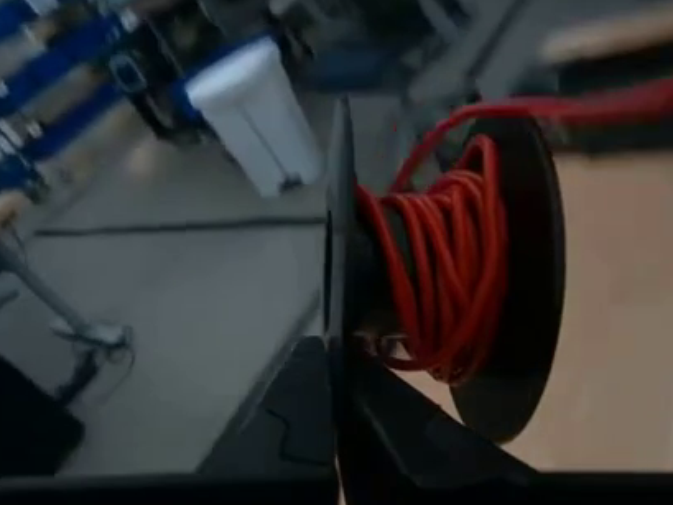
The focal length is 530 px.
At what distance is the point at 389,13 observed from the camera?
199.1cm

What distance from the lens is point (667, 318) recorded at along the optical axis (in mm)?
315

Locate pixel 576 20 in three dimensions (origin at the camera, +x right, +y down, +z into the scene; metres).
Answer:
(1.065, -1.033, 2.491)

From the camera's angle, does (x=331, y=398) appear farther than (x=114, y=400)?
No

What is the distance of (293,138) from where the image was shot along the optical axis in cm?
243.5

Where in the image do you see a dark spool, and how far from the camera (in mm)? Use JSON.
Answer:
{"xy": [514, 262], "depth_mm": 114}

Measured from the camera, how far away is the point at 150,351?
2070 mm

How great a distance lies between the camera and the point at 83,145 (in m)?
4.859

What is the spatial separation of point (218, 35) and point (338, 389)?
3688 mm

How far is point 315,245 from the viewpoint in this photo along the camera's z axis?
2088 mm

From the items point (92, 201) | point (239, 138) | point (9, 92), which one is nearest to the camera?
point (239, 138)

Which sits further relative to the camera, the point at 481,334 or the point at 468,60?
the point at 468,60

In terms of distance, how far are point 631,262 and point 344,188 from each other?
31.8 centimetres

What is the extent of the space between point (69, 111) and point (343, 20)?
3.550 m

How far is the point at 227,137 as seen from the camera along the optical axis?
2.446 m

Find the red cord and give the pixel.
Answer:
[440, 255]

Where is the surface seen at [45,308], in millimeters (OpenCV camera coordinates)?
(-1688, 322, 2936)

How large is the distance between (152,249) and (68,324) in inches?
25.30

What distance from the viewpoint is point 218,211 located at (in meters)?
2.803
